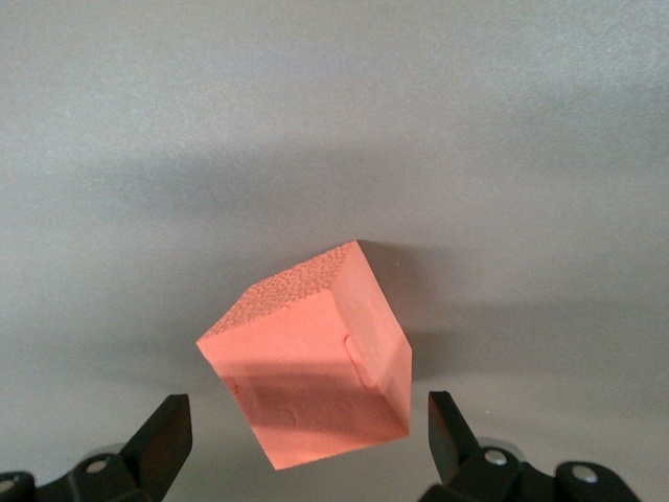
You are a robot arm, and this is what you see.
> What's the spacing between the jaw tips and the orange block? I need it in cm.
4.4 centimetres
